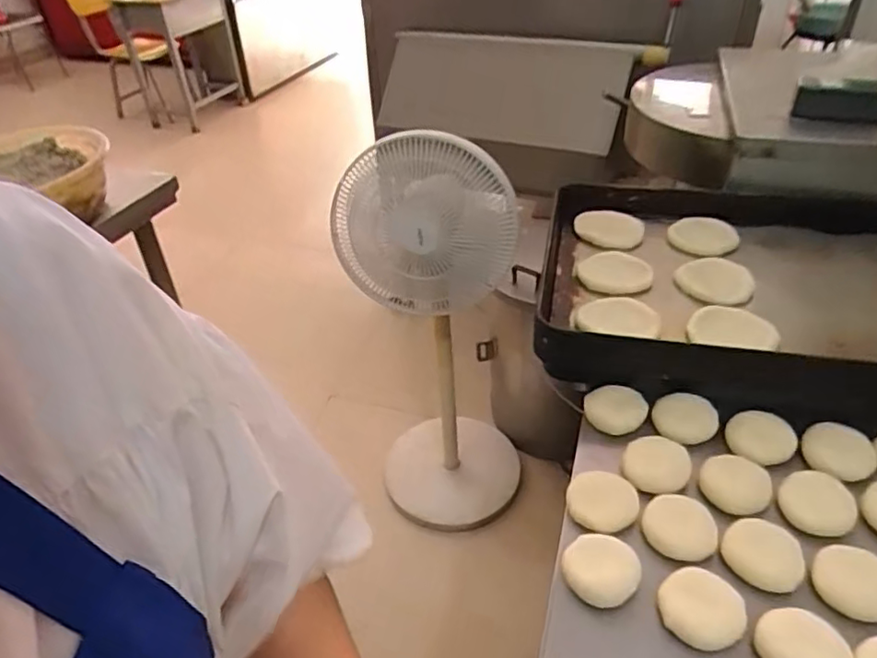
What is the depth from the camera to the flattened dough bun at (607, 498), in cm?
62.7
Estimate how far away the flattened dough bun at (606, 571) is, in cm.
57.3
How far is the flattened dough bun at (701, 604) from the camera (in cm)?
53.6
